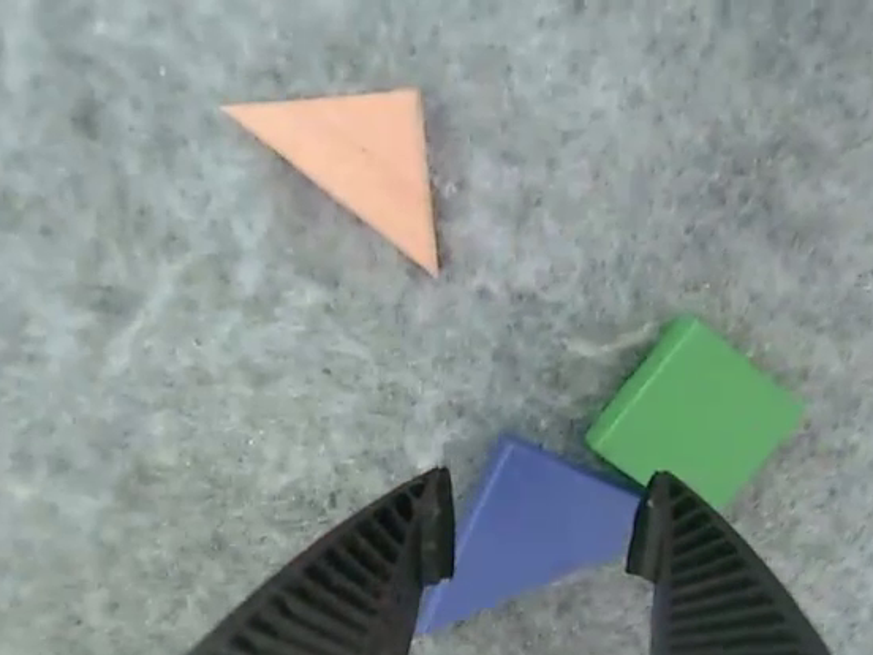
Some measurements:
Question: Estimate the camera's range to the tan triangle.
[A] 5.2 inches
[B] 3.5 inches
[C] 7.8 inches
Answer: A

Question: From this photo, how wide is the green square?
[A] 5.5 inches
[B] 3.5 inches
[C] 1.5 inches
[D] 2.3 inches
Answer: C

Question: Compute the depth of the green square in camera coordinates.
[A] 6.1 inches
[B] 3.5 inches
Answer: A

